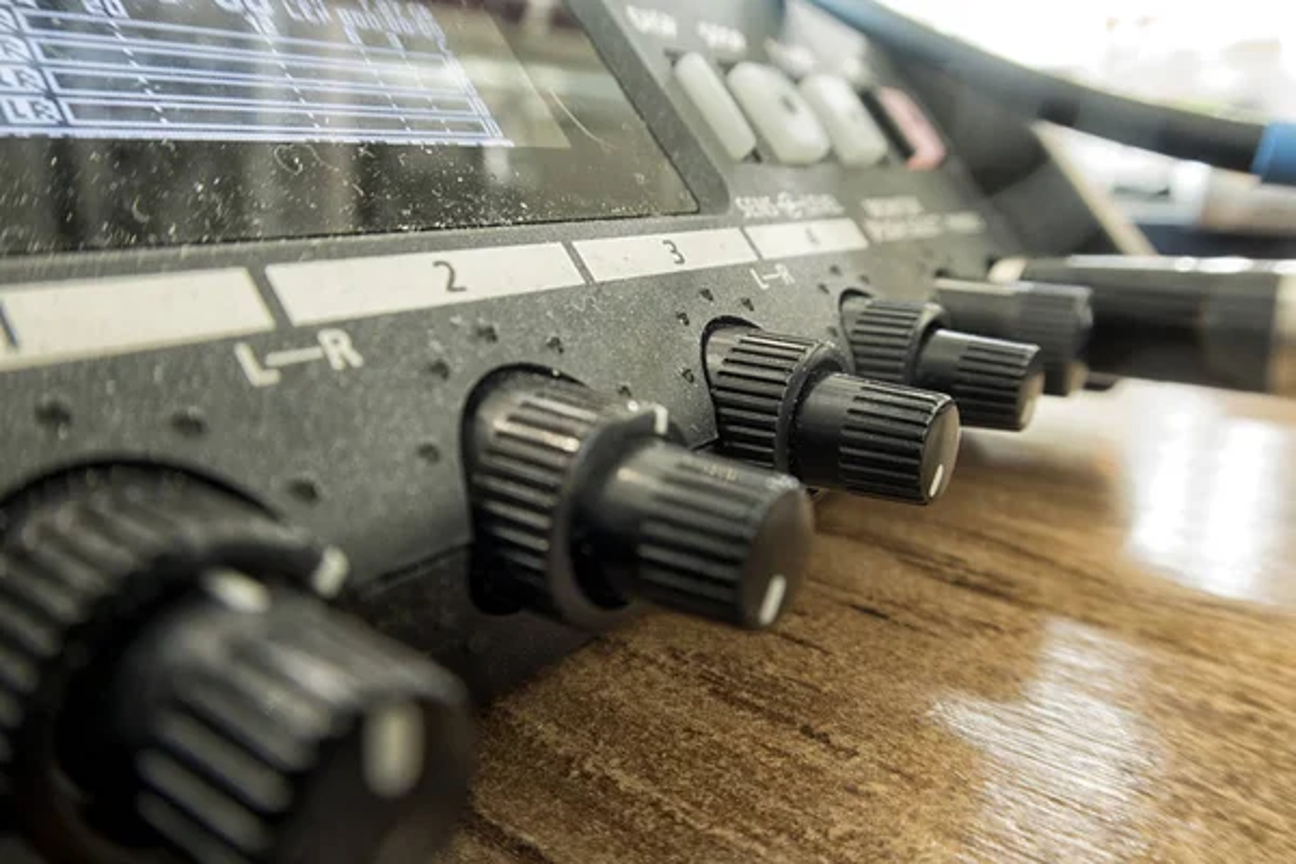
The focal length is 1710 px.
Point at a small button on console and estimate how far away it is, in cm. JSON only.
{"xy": [716, 104], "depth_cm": 14.0}
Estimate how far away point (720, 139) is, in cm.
13.9
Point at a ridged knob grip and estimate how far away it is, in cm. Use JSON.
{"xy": [625, 510], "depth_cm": 9.3}
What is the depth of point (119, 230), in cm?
9.5
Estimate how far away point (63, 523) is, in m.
0.082
